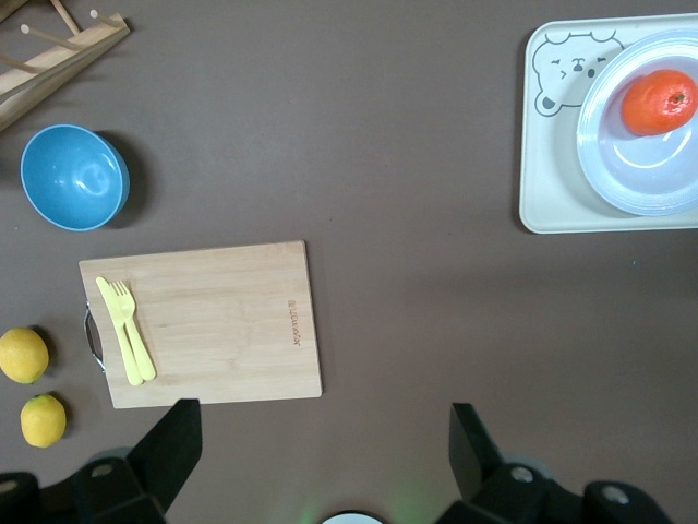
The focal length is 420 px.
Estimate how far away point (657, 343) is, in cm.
61.6
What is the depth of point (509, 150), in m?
0.567
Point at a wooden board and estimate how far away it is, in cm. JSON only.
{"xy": [224, 316], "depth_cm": 61.7}
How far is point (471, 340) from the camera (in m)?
0.626
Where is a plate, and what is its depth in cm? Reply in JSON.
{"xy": [646, 175], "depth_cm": 56.5}
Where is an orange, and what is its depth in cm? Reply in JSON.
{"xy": [660, 103], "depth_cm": 50.3}
